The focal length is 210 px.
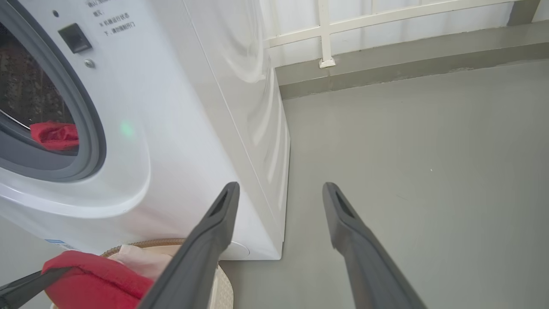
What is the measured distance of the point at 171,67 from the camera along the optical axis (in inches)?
6.95

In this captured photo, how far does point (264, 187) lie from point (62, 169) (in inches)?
12.89

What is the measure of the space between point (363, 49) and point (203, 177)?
1172 mm

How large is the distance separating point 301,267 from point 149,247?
320mm

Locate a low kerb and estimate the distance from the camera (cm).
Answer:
(407,60), 86.8 cm

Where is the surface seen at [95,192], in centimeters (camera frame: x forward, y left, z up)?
(35.6, 30.5, -3.3)

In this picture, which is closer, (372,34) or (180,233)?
(180,233)

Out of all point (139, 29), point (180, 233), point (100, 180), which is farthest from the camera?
point (180, 233)

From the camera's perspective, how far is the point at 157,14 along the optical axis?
0.506ft

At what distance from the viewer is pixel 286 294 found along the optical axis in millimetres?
427

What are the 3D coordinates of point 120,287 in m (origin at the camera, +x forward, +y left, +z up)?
(0.306, 0.227, -0.171)

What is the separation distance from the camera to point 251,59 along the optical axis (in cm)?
37.5

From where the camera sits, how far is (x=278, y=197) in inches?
18.80

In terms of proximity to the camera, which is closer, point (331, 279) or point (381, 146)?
point (331, 279)

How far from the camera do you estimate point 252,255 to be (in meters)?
0.44

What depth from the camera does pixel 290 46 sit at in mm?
1090

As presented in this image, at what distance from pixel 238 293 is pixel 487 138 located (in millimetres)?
783

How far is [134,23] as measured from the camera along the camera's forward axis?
155mm
